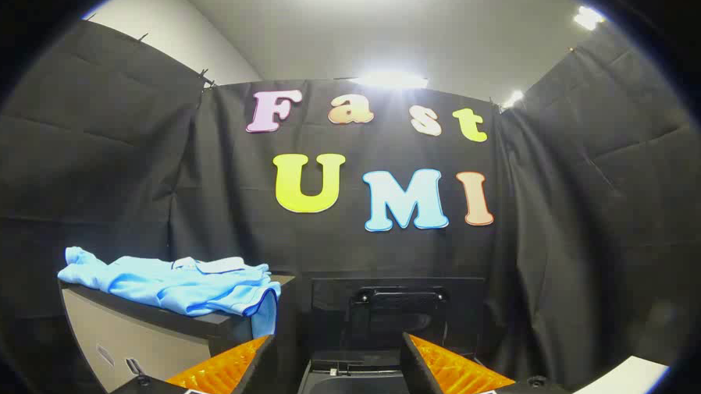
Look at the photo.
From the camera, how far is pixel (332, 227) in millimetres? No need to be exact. 1058
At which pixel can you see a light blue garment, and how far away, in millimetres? (183, 283), 231 mm
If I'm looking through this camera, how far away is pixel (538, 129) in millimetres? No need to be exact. 1076
